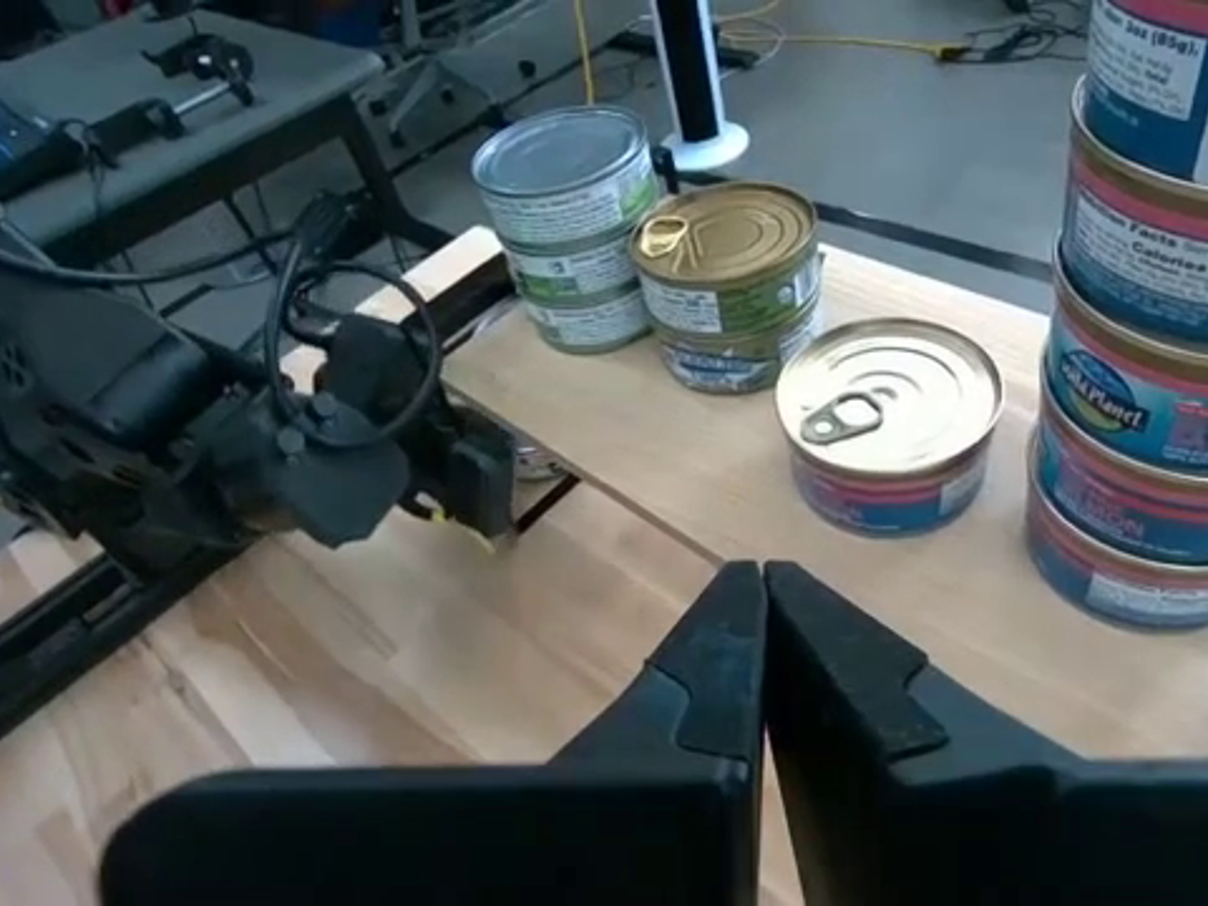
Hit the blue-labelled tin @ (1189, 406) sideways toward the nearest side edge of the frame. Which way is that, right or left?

Right.

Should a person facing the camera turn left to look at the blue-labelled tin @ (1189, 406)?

Yes.

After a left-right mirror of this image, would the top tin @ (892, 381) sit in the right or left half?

Left.

